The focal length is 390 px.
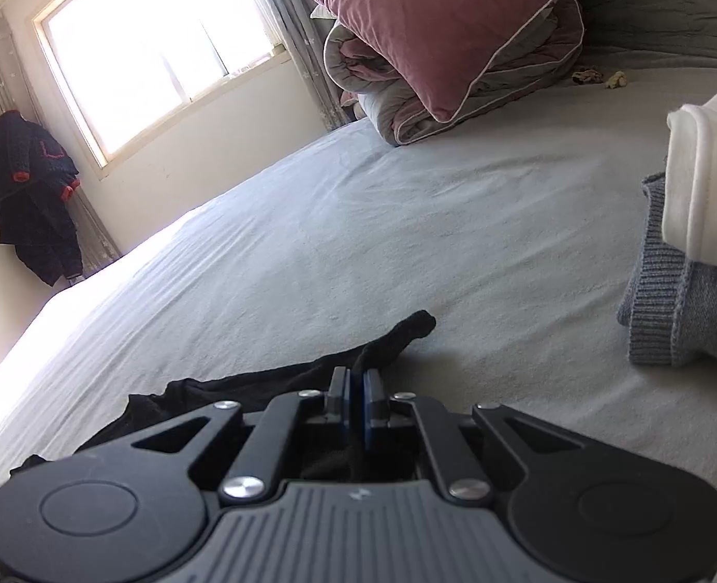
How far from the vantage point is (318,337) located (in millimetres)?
266

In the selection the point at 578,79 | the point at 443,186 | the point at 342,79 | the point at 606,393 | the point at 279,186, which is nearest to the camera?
the point at 606,393

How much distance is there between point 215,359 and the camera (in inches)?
12.17

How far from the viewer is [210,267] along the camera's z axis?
1.779 feet

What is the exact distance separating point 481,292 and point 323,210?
318mm

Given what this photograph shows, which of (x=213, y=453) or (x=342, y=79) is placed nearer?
(x=213, y=453)

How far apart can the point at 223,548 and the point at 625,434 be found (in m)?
0.144

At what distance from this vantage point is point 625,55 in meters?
0.456

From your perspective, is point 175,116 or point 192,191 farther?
point 192,191

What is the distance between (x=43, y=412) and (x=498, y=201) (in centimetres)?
63.5

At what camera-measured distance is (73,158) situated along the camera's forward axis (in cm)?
189.2

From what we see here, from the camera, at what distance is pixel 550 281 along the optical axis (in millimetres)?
200

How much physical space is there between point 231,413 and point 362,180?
1.588 ft

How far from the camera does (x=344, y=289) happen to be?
303 millimetres

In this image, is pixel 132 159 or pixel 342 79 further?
pixel 132 159

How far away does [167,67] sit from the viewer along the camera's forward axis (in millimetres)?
1883

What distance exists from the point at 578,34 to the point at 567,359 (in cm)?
67.7

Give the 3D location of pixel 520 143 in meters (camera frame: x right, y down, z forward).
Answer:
(0.184, -0.167, 0.387)

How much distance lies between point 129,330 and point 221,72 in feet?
7.015

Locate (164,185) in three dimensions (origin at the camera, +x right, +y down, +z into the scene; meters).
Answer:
(-1.205, -0.654, 2.117)

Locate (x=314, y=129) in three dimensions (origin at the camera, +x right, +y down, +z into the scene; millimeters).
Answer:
(-256, -941, 2097)

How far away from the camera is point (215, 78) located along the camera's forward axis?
6.601ft

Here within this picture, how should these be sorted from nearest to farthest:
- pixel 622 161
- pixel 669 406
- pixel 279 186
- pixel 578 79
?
1. pixel 669 406
2. pixel 622 161
3. pixel 578 79
4. pixel 279 186
